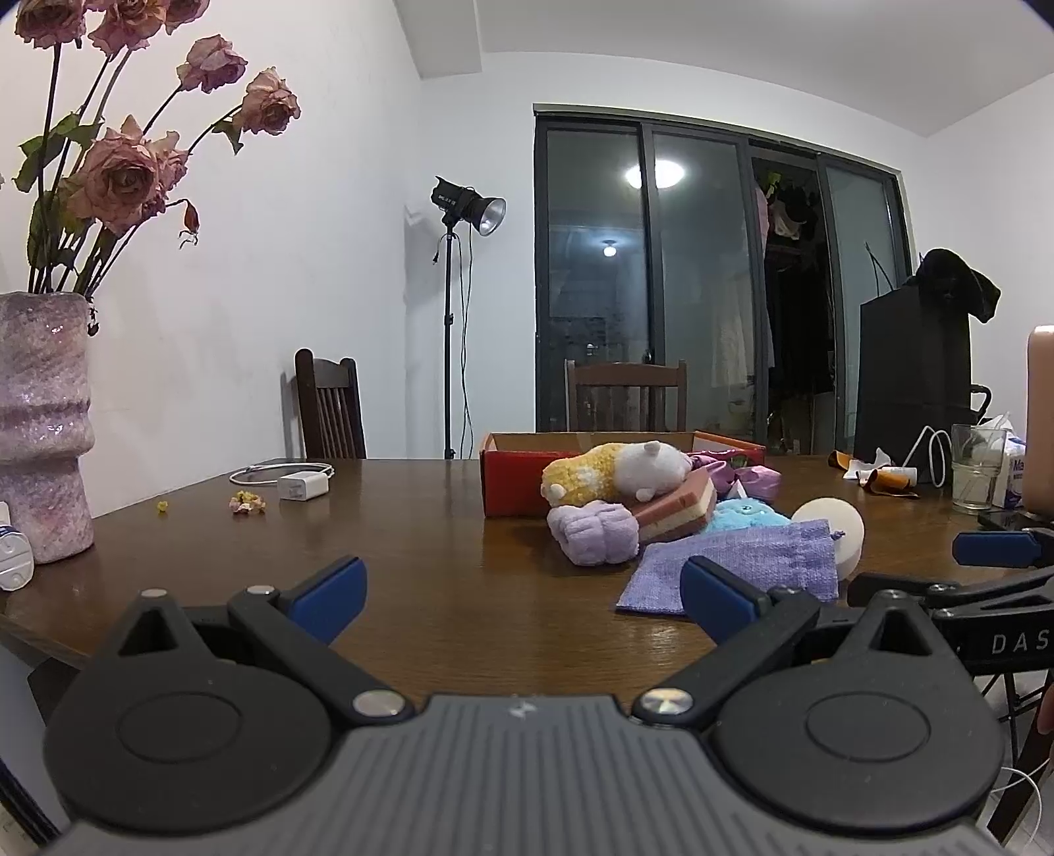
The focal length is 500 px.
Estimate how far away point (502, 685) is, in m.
0.214
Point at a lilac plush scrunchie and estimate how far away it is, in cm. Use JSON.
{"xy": [598, 533], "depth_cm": 36.0}
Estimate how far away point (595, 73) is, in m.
2.056
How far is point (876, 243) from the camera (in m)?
2.229
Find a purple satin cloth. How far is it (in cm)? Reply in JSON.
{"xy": [796, 554], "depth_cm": 26.8}
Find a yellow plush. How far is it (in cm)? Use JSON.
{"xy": [580, 479], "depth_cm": 44.1}
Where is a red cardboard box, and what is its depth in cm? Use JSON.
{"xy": [514, 461], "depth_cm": 50.8}
